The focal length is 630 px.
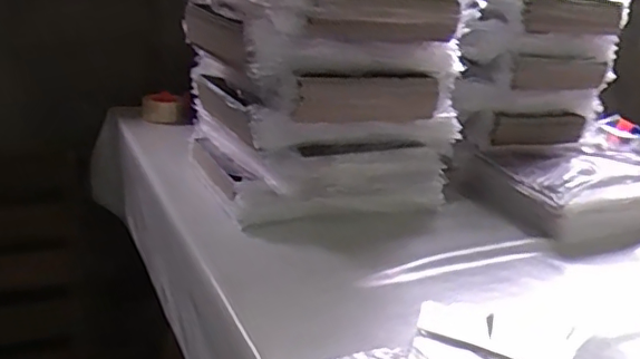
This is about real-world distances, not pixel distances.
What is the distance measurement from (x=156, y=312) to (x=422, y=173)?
99.5 cm

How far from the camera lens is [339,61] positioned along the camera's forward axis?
0.922m

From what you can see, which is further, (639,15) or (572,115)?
(639,15)

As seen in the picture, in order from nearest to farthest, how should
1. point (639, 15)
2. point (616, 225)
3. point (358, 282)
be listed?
point (358, 282) < point (616, 225) < point (639, 15)

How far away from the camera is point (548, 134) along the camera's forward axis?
134.9 cm

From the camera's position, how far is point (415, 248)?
961mm

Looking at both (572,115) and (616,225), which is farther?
(572,115)

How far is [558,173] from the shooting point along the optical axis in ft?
3.687

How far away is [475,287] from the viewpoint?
0.864m

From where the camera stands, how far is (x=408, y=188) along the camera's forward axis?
108.6 cm

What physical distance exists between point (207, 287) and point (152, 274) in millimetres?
321

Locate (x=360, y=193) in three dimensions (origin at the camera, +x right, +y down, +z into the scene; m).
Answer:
(0.067, 0.023, 1.044)

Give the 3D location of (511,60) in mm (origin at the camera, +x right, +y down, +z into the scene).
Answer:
(394, -245, 1308)

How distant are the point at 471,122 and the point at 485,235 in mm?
353

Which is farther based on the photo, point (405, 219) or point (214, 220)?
point (405, 219)

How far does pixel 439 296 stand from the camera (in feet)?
2.759

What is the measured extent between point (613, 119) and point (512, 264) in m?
0.721

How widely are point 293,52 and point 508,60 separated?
59.9 cm

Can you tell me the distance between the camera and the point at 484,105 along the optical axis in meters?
1.317

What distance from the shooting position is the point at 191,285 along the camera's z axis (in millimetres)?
906

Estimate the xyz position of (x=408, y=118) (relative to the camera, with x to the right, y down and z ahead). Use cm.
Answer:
(14.3, -9.8, 102.1)

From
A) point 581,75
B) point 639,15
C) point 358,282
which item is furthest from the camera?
point 639,15

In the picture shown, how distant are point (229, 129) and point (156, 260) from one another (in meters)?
0.272
